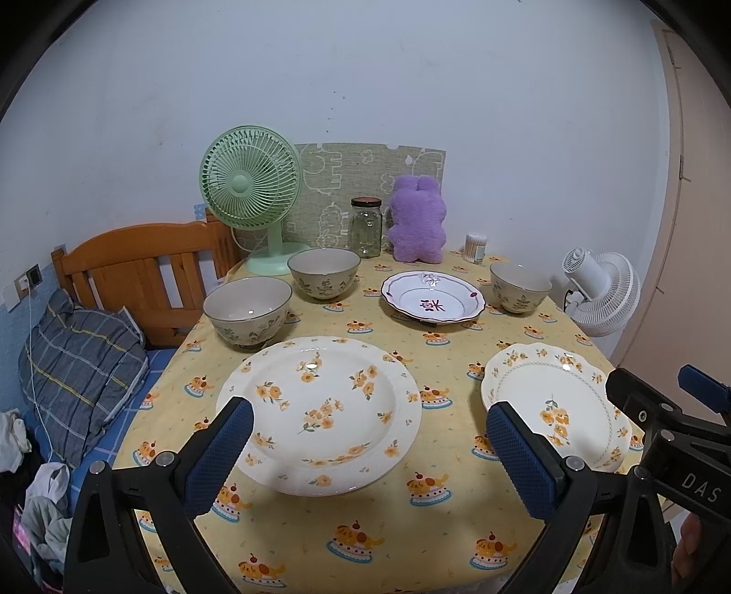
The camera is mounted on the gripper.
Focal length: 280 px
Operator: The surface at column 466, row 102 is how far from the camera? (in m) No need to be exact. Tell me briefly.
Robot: From the lens, the surface at column 466, row 102 is about 0.53 m away.
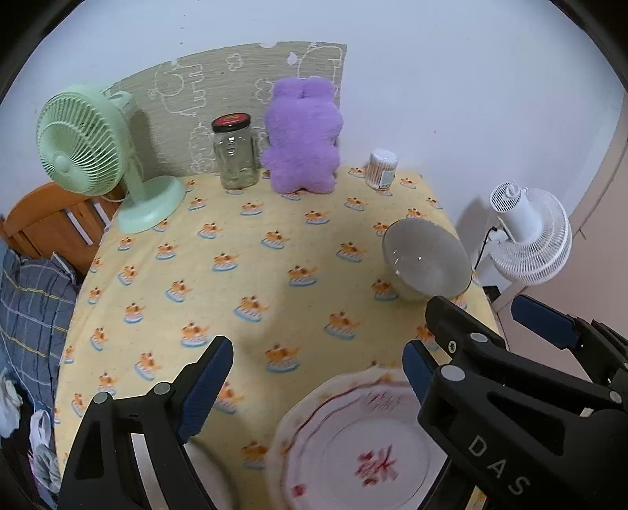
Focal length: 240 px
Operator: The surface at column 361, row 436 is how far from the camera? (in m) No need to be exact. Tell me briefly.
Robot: From the lens, the surface at column 361, row 436 is about 0.19 m away.
